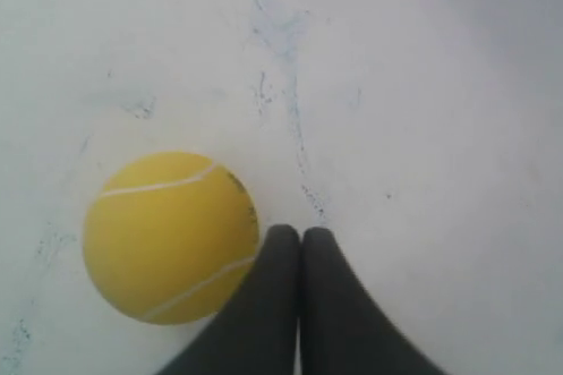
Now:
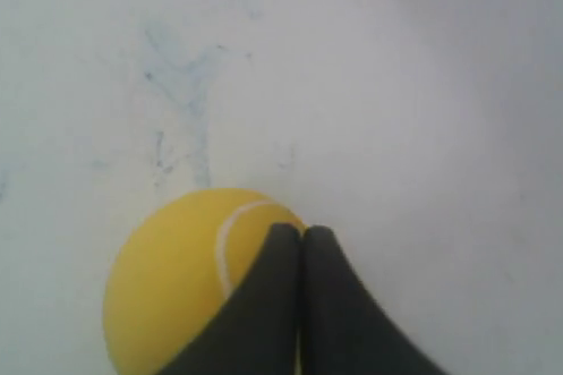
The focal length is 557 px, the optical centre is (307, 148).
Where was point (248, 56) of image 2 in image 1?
[328, 19]
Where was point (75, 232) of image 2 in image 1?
[200, 142]
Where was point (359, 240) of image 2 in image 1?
[407, 162]
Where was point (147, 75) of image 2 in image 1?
[255, 30]
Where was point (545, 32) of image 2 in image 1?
[552, 11]
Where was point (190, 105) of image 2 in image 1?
[285, 54]
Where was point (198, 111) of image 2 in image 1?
[291, 59]
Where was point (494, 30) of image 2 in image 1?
[513, 8]
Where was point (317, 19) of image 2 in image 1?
out of view
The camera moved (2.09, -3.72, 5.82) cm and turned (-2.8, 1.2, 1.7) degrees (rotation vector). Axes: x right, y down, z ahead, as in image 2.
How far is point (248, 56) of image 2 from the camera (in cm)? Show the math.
Match in image 1: (328, 19)
Lens distortion: small
Without the rotation = (328, 19) rotated by (2.8, -1.2, -1.7) degrees = (312, -10)
Parallax in y = -10 - 56 = -66 px
Pixels from centre = -10 - 148 = -158 px
Depth = (focal length · move down - pixels from centre · move ahead) / parallax = (557 · (-3.72) - (-158) · 5.82) / (-66) = (-2072.04 - (-919.56)) / (-66) = -1152.48 / (-66) = 17.5 cm
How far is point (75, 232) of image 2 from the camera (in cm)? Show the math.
Match in image 1: (200, 142)
Lens distortion: small
Without the rotation = (200, 142) rotated by (2.8, -1.2, -1.7) degrees = (187, 118)
Parallax in y = 118 - 232 = -114 px
Pixels from centre = 118 - 148 = -30 px
Depth = (focal length · move down - pixels from centre · move ahead) / parallax = (557 · (-3.72) - (-30) · 5.82) / (-114) = (-2072.04 - (-174.6)) / (-114) = -1897.44 / (-114) = 16.6 cm
